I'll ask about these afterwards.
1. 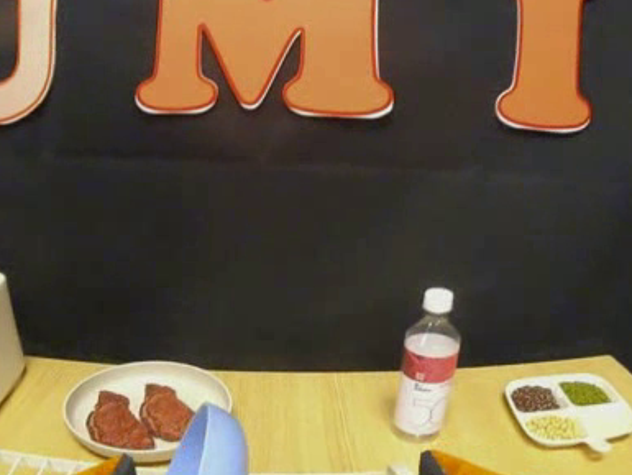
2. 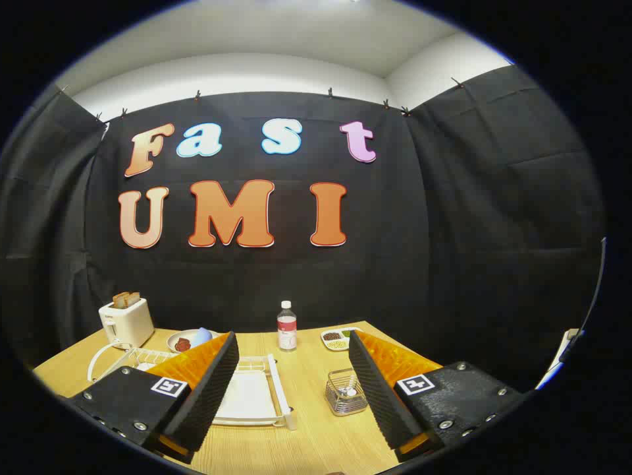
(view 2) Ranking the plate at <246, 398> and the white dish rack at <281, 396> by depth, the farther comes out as the plate.
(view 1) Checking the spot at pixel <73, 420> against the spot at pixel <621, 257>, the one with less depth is the spot at pixel <73, 420>.
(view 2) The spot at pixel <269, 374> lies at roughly 43.9 centimeters from the camera.
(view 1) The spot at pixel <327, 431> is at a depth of 57.7 centimeters.
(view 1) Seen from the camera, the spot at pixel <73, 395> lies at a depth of 56.5 centimeters.
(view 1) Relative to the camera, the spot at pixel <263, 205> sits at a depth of 74.4 centimeters.
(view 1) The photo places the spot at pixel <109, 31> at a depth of 67.1 centimeters.
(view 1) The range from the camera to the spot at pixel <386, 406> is 63.1 centimeters.
